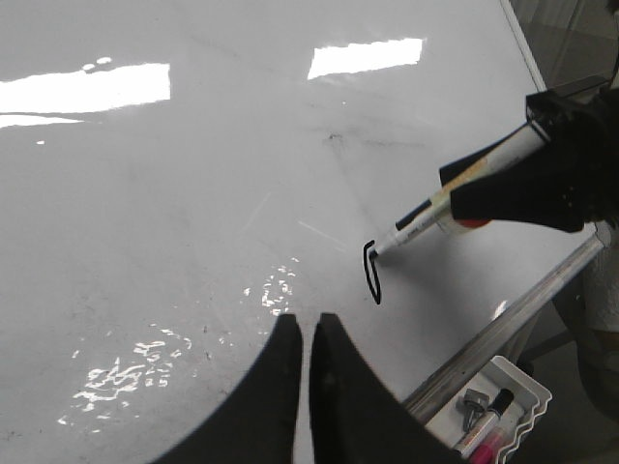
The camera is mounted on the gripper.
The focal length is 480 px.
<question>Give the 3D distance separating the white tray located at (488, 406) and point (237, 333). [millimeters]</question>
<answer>386 mm.</answer>
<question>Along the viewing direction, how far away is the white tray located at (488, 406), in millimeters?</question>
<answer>521 mm.</answer>
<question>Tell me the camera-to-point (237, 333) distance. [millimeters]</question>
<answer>249 mm.</answer>
